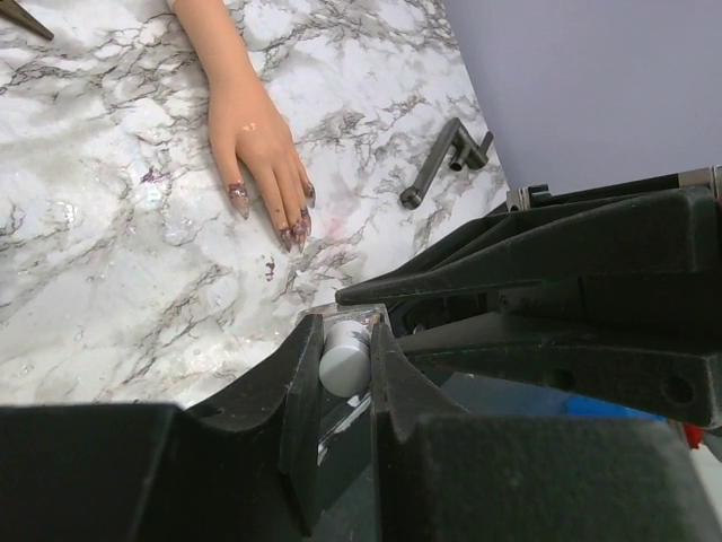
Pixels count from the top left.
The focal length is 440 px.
depth reading for the white cap at pixel <343, 361> ... 12.0 centimeters
the surface at <288, 353>-to-surface at <172, 169> depth gap ... 28.4 centimeters
the grey metal crank at pixel <433, 165> depth (from camera) ... 62.4 centimeters
which farther the surface at <398, 177> or the surface at <595, 379> ... The surface at <398, 177>
